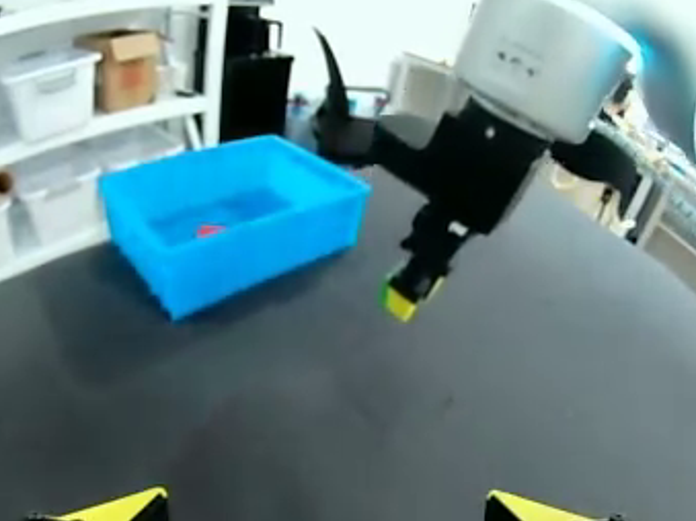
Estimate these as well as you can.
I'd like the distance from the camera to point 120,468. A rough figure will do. Around 22cm
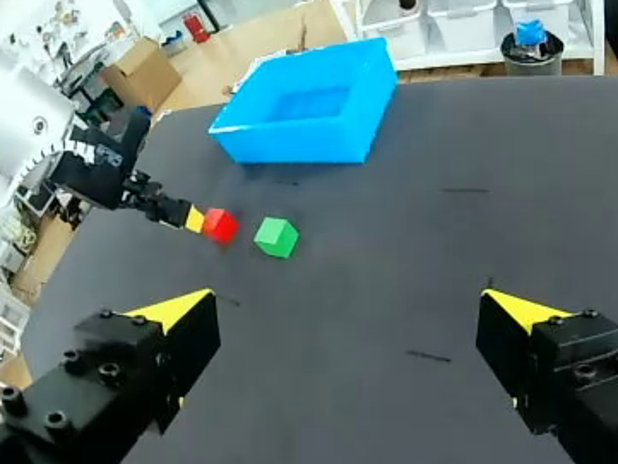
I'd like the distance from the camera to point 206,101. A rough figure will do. Around 263cm
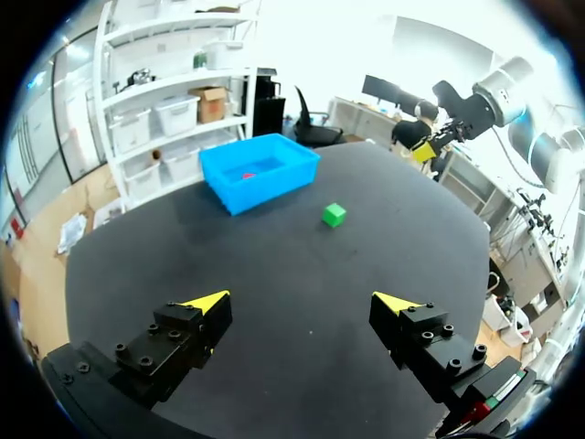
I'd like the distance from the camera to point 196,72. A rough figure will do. Around 84cm
